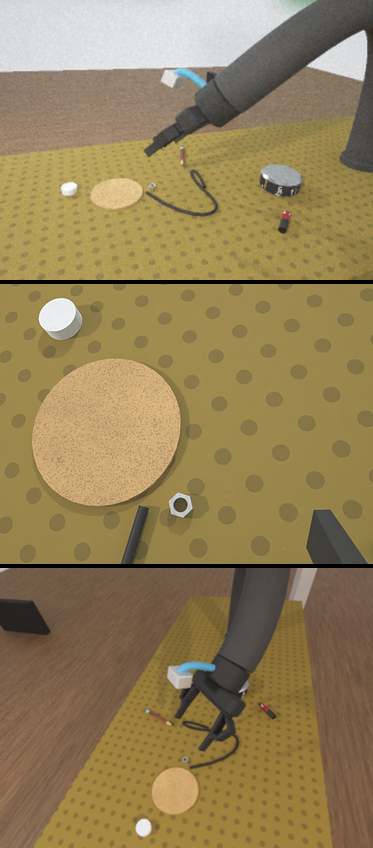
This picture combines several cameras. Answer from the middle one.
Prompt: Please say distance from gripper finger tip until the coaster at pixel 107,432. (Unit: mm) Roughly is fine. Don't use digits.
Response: One hundred twenty-eight millimetres

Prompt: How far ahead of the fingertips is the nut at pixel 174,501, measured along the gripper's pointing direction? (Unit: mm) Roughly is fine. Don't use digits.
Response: Eighty-two millimetres

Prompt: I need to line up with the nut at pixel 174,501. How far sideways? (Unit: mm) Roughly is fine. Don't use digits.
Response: Seven millimetres right

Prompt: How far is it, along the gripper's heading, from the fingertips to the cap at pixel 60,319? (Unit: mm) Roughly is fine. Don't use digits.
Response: One hundred seventy-nine millimetres

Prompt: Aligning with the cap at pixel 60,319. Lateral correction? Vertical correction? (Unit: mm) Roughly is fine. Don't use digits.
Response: Seventy-five millimetres left and thirty-seven millimetres up

